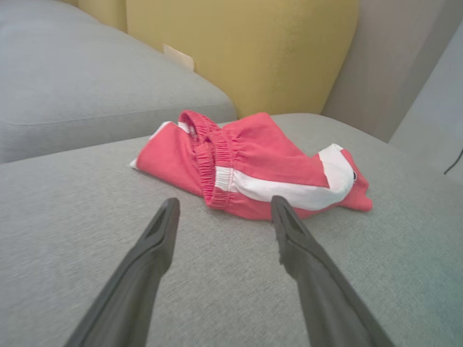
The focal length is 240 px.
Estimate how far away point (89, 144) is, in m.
0.459
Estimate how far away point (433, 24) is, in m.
0.555
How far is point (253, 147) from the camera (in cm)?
22.0
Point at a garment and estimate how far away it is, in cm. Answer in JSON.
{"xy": [237, 164], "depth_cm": 21.6}
